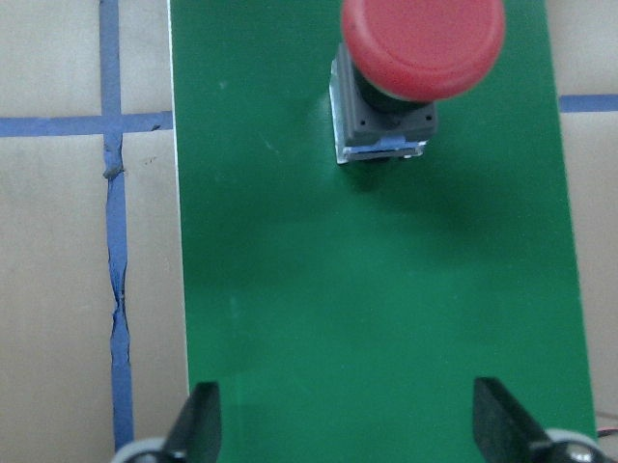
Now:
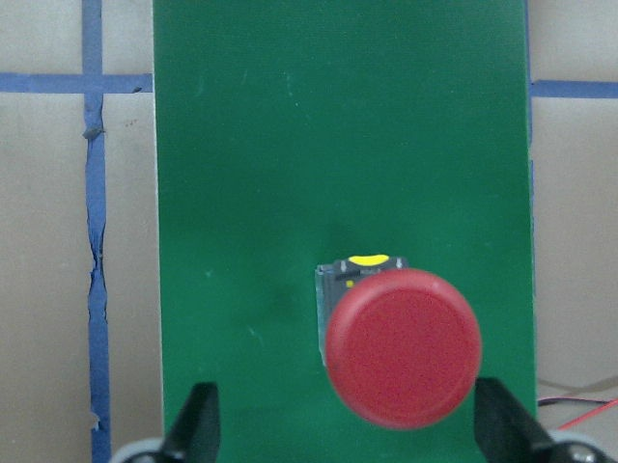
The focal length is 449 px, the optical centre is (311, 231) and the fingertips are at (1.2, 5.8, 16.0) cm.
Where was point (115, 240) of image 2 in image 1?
[137, 280]
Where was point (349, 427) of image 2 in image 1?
out of view
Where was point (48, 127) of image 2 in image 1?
[69, 169]
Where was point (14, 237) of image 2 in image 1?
[35, 281]
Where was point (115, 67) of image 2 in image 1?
[133, 106]
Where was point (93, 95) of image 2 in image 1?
[112, 135]
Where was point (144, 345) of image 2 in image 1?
[169, 390]
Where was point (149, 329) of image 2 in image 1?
[174, 371]
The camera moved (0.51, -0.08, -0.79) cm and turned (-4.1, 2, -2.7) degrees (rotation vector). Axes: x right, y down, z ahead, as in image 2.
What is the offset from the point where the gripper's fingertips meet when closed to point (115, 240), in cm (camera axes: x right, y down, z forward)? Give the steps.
In image 1: (137, 280)
Lens distortion: small
Corrected for the turn = (137, 280) rotated by (4.1, -2, 2.7) degrees = (118, 239)
Shift in x = 118 − 115 = 3 px, too small to triangulate
Depth by eye ≈ 23.9 cm
Right of the camera = (x − centre x) × depth ÷ focal length = (115 − 311) × 23.9 ÷ 449 = -10.4 cm
Down from the camera = (y − centre y) × depth ÷ focal length = (240 − 231) × 23.9 ÷ 449 = 0.5 cm
Offset = (right, down, depth) − fingertips = (-10.4, 0.5, 23.9) − (1.2, 5.8, 16.0) = (-11.6, -5.3, 7.9) cm
If I closed now, would that point be between the fingertips? no
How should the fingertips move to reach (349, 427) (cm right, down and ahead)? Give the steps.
In image 1: out of view, so can't triangulate
Depth by eye ≈ 17.8 cm
Right of the camera = (x − centre x) × depth ÷ focal length = (349 − 311) × 17.8 ÷ 449 = 1.5 cm
Down from the camera = (y − centre y) × depth ÷ focal length = (427 − 231) × 17.8 ÷ 449 = 7.8 cm
Offset = (right, down, depth) − fingertips = (1.5, 7.8, 17.8) − (1.2, 5.8, 16.0) = (0.3, 2.0, 1.8) cm
If I closed now, would that point be between the fingertips? no
